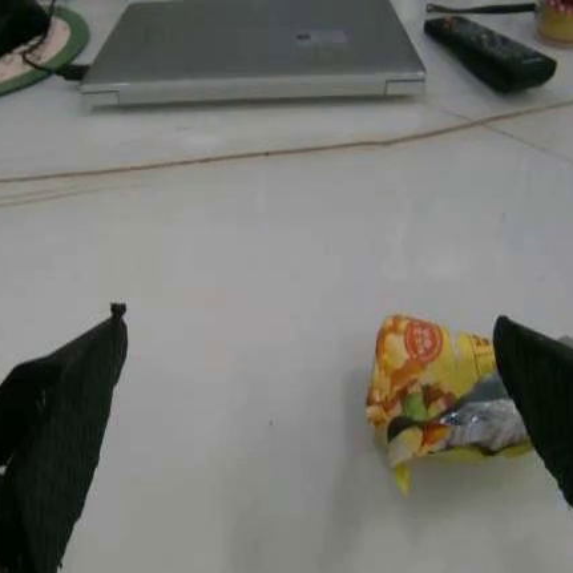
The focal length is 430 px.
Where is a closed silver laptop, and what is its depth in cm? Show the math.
Location: (257, 48)
Opposite edges: (96, 55), (412, 44)
Size in pixels = sqrt((412 - 96)^2 + (55 - 44)^2) = 316 px
True size ≈ 31.0 cm
Distance from the camera = focal length * true size / size in pixels = 430 * 31.0 / 316 = 42.2 cm
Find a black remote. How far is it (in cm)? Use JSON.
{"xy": [495, 51], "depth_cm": 39.4}
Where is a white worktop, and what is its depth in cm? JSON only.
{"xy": [243, 239], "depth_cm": 29.3}
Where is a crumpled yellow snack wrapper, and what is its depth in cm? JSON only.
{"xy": [435, 391], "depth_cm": 18.3}
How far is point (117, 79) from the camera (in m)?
0.390
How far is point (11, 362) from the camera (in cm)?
24.2
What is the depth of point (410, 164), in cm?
33.7
